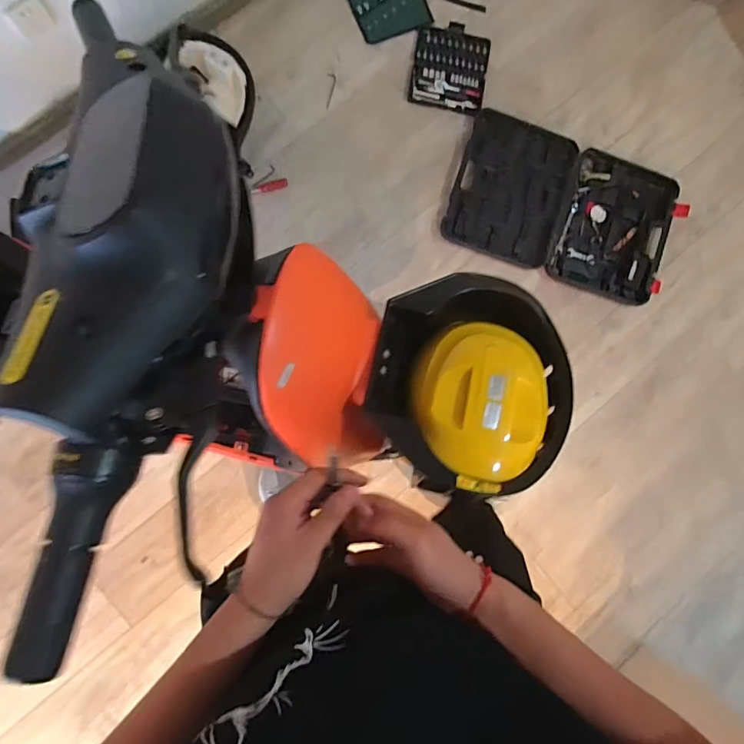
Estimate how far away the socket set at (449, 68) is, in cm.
139.0
